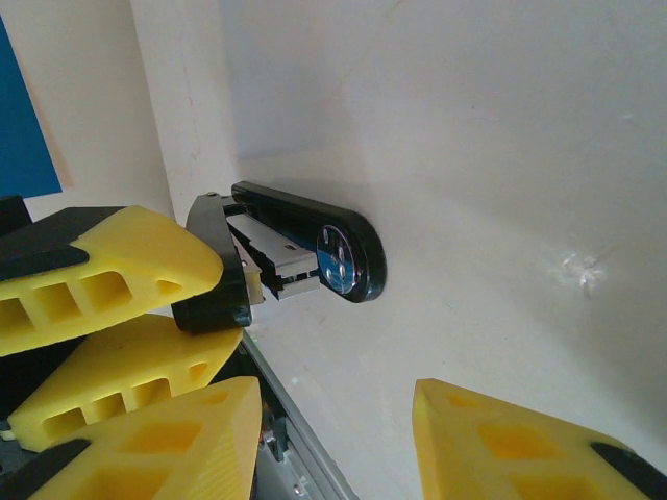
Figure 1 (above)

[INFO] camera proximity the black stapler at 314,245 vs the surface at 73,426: surface at 73,426
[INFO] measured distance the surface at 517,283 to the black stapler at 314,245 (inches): 3.5
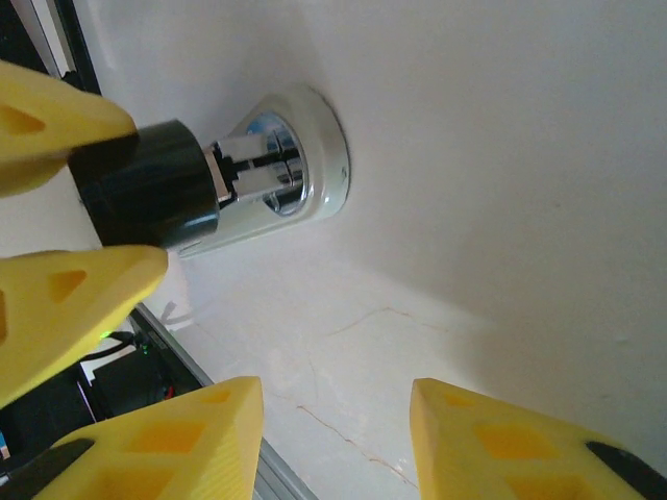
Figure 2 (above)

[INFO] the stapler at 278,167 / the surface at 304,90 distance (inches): 0.9
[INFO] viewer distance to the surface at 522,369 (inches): 3.3
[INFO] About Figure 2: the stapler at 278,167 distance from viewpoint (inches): 3.9
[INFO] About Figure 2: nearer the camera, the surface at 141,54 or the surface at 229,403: surface at 229,403
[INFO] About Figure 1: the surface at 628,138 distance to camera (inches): 2.9
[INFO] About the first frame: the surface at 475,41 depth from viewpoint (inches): 3.7
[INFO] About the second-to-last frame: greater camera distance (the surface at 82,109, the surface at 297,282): surface at 82,109
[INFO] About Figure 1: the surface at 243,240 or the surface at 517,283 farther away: surface at 243,240
